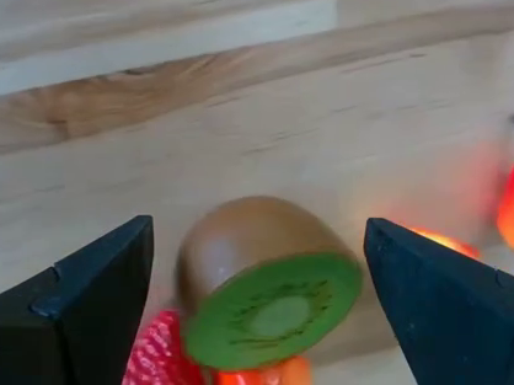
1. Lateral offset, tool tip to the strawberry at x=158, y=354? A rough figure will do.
3 cm left or so.
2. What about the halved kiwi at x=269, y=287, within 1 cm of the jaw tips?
No.
